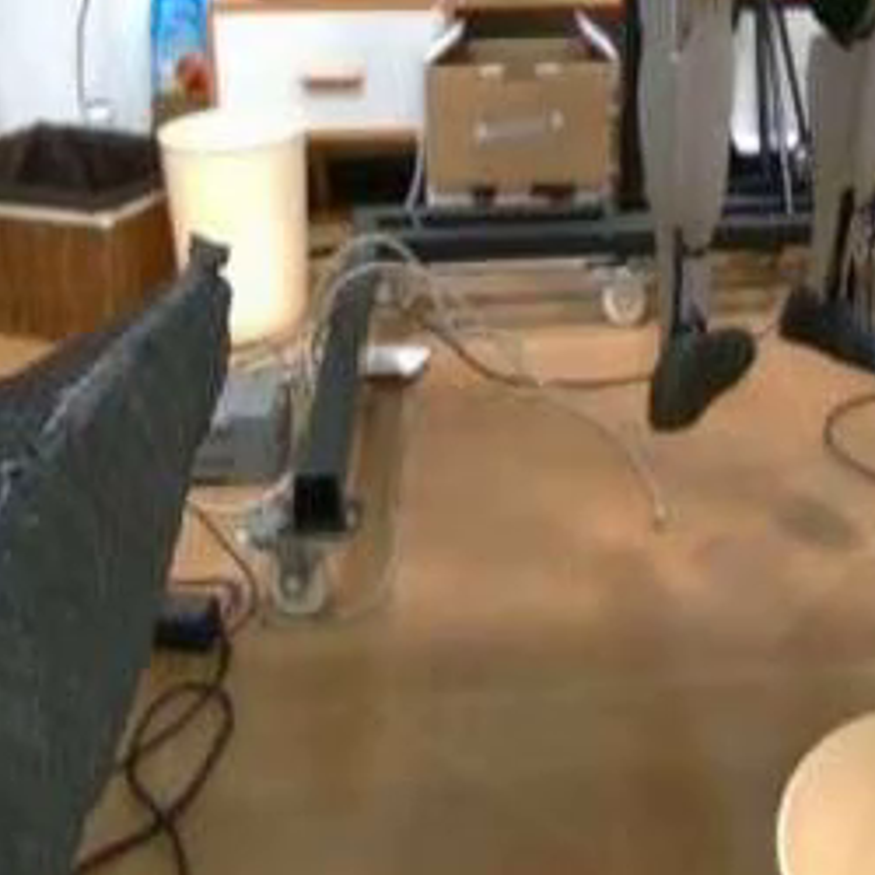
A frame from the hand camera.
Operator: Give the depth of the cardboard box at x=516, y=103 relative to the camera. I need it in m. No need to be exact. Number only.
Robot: 2.1
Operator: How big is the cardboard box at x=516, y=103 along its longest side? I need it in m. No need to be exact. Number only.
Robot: 0.3
